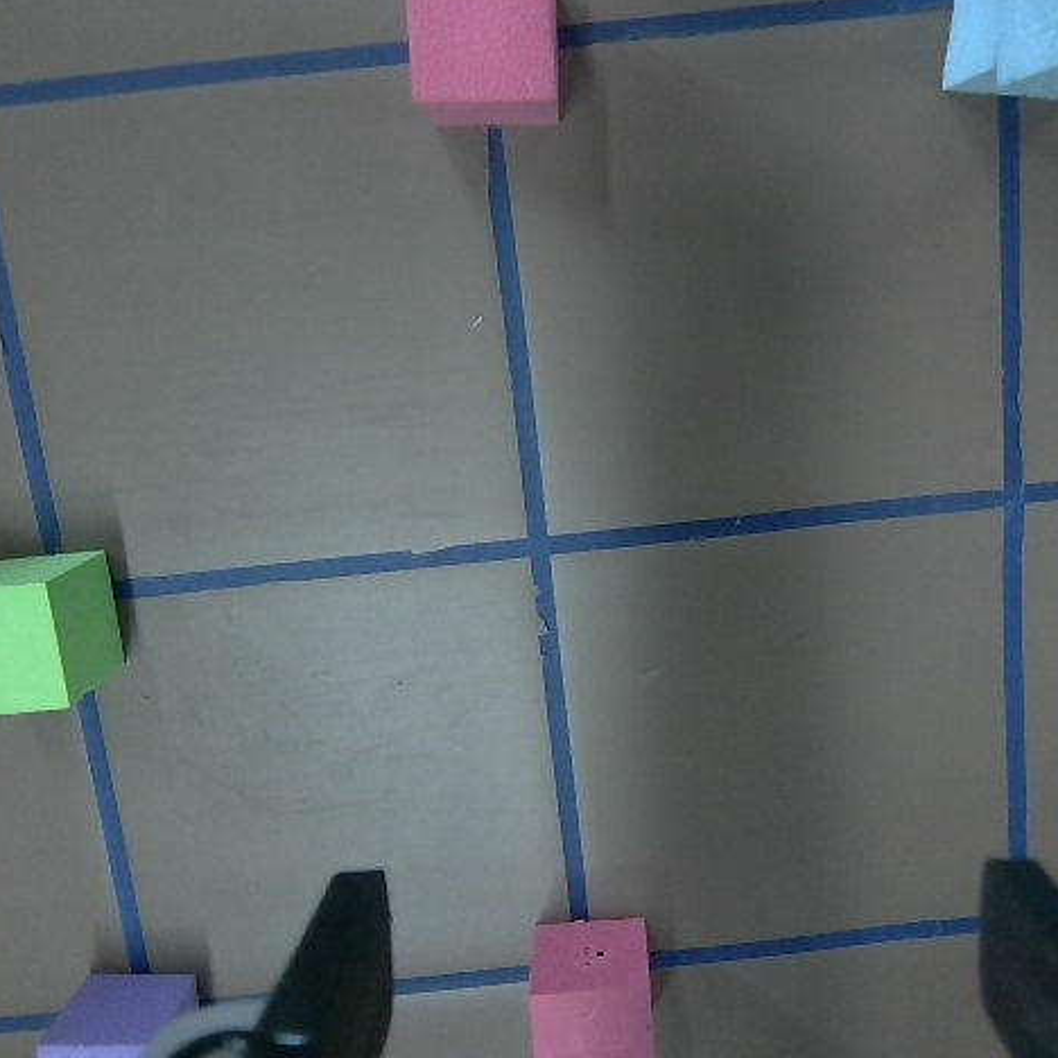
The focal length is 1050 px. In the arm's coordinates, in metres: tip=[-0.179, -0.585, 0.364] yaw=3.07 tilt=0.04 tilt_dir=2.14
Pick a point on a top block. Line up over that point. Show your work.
Top block: pixel (480, 28)
Where the gripper would land: (610, 526)
Offset right in the image ≈ -0.052 m
Offset up in the image ≈ 0.216 m
Image right, in the arm's axes = (cos(yaw), sin(yaw)) = (cos(3.07), sin(3.07)) = (-0.997, 0.072)
Image up, in the arm's axes = (-sin(yaw), cos(yaw)) = (-0.072, -0.997)
Move = offset right × image right + offset up × image up = -0.052 × (-0.997, 0.072) + 0.216 × (-0.072, -0.997) = (0.036, -0.219) m
New position = tip + move = (-0.179, -0.585) + (0.036, -0.219) = (-0.143, -0.804) m
Length of the move = √(0.036² + (-0.219)²) = 0.222 m
Already lined up (within 0.02 m)? 0.222 ≥ 0.02, so no
